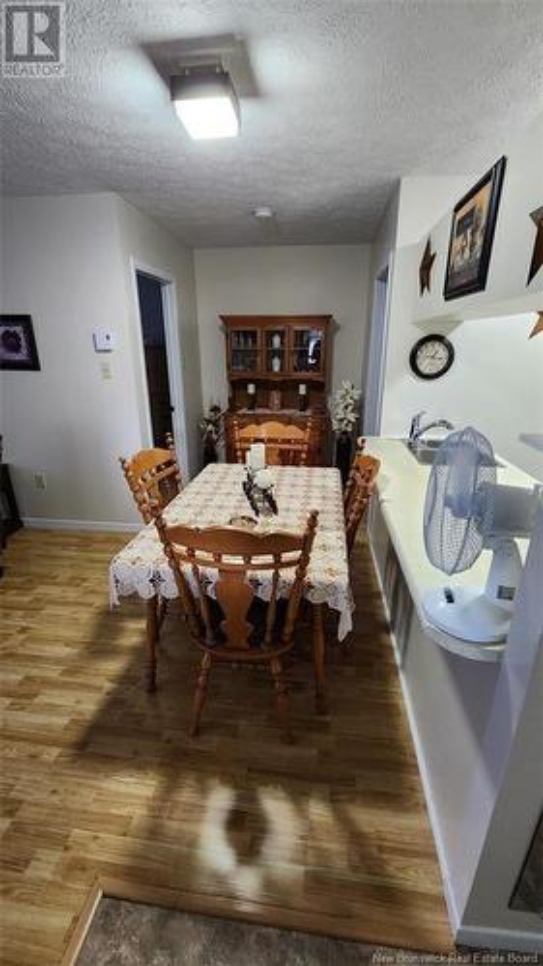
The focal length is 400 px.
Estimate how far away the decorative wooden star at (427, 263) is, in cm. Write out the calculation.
Endpoints: (430, 237), (420, 296)
Actual size ≈ 30.5 cm
Apparent size = √((430 − 420)² + (296 − 237)²) = 60 px
Distance from the camera = focal length × actual size ÷ apparent size = 400 × 30.5 ÷ 60 = 203.3 cm
